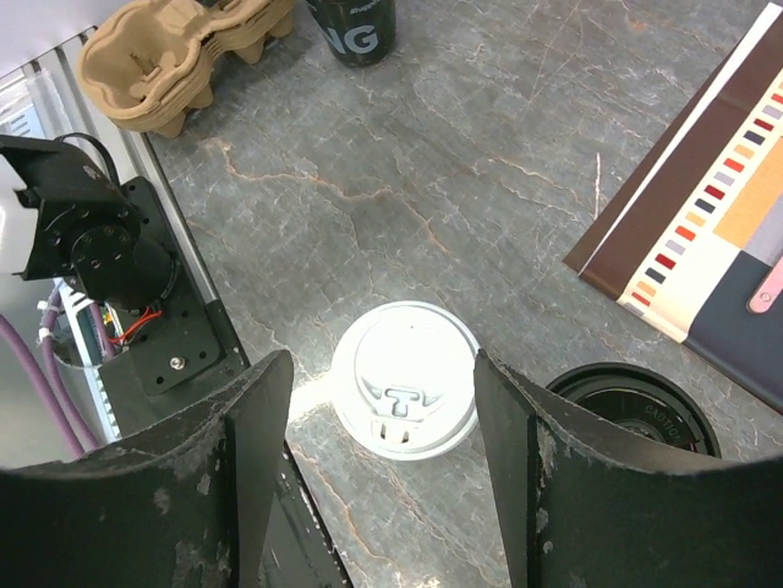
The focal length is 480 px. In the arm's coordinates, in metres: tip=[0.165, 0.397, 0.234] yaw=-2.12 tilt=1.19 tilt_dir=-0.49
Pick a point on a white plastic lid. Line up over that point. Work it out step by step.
White plastic lid: at (404, 360)
Going straight down, the gripper lands at: (416, 400)
Gap right in the picture ≈ -0.006 m
Gap up in the picture ≈ 0.021 m
Picture right, in the arm's axes = (cos(yaw), sin(yaw)) = (cos(-2.12), sin(-2.12)) = (-0.522, -0.853)
Picture up, in the arm's axes = (-sin(yaw), cos(yaw)) = (0.853, -0.522)
Move = gap right × picture right + gap up × picture up = -0.006 × (-0.522, -0.853) + 0.021 × (0.853, -0.522) = (0.021, -0.006) m
New position = tip + move = (0.165, 0.397) + (0.021, -0.006) = (0.186, 0.391) m
Length of the move = √(0.021² + (-0.006)²) = 0.022 m
Lined up before the move (within 0.02 m)? 0.022 ≥ 0.02, so no
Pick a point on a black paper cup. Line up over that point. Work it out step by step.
Black paper cup: at (360, 27)
Going straight down, the gripper lands at: (416, 400)
Gap right in the picture ≈ -0.042 m
Gap up in the picture ≈ 0.307 m
Picture right, in the arm's axes = (cos(yaw), sin(yaw)) = (cos(-2.12), sin(-2.12)) = (-0.522, -0.853)
Picture up, in the arm's axes = (-sin(yaw), cos(yaw)) = (0.853, -0.522)
Move = gap right × picture right + gap up × picture up = -0.042 × (-0.522, -0.853) + 0.307 × (0.853, -0.522) = (0.284, -0.124) m
New position = tip + move = (0.165, 0.397) + (0.284, -0.124) = (0.449, 0.273) m
Length of the move = √(0.284² + (-0.124)²) = 0.310 m
Lined up before the move (within 0.02 m)? 0.310 ≥ 0.02, so no
